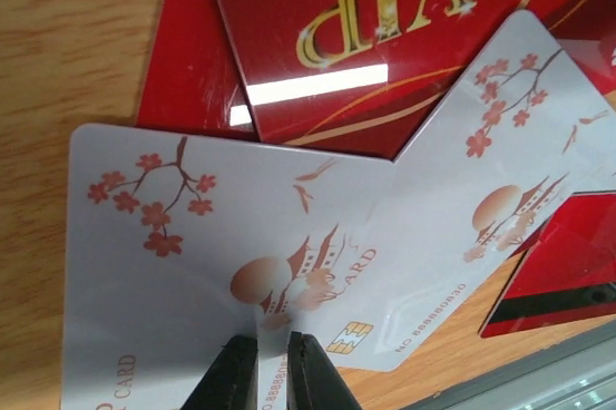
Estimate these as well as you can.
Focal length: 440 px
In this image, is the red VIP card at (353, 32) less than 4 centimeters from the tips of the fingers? no
